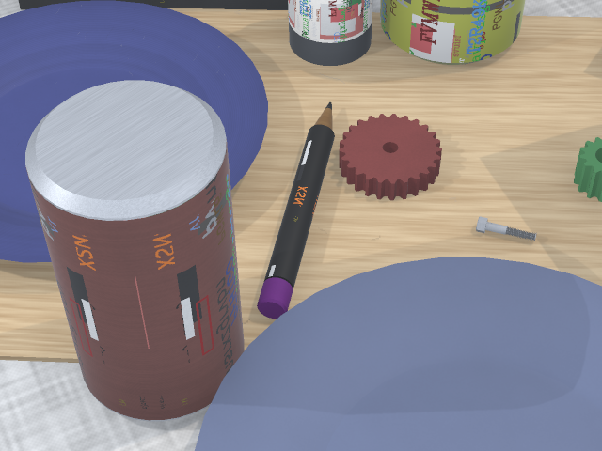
1. Where along the depth axis is the can at pixel column 141, row 243, counting from the camera?
(A) 0.700m (B) 1.390m (C) 0.353m (D) 0.178m
(C) 0.353m
2. Estimate, in the real 3D scene, the distance from the bolt at pixel column 501, row 229 to the can at pixel column 141, row 243.
(A) 0.197m (B) 0.280m (C) 0.396m (D) 0.139m
(A) 0.197m
3. What's the depth to the gear at pixel column 389, row 156?
(A) 1.099m (B) 0.242m (C) 0.515m (D) 0.113m
(C) 0.515m
4. Along the viewing direction, how far away is the marker at pixel column 297, row 219?
(A) 0.281m (B) 0.486m
(B) 0.486m
